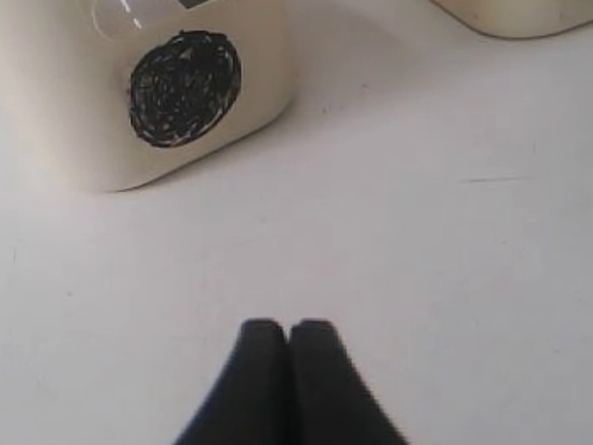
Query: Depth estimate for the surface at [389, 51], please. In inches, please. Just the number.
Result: 21.2
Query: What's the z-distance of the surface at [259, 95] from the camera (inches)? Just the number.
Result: 18.4
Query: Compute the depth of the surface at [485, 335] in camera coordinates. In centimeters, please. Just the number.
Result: 33.9
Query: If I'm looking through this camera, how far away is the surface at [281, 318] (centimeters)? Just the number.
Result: 36.3
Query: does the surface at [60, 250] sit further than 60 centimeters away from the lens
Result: no
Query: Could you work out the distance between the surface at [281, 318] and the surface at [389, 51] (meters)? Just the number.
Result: 0.243
